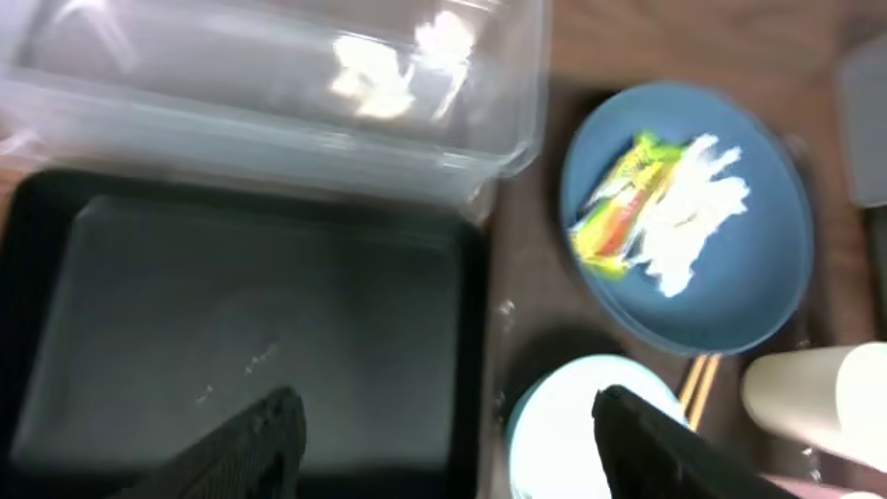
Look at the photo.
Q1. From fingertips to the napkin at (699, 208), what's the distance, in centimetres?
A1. 32.0 cm

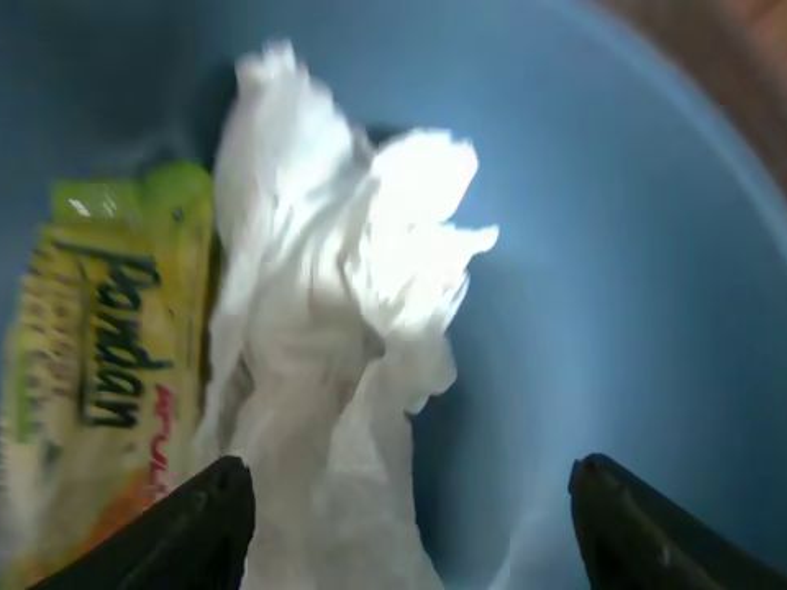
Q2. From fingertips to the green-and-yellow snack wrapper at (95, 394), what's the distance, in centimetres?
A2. 6.0 cm

